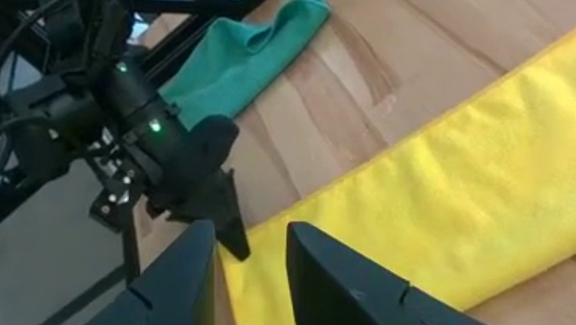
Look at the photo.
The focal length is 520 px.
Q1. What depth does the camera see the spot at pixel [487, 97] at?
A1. It's 42.0 centimetres away.

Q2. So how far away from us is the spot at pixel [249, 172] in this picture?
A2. I'd estimate 51.7 centimetres.

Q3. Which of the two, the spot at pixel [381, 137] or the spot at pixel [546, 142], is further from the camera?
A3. The spot at pixel [381, 137], it's more distant.

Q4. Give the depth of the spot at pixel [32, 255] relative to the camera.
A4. Roughly 225.3 centimetres from the viewpoint.

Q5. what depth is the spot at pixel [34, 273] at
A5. Roughly 216.0 centimetres.

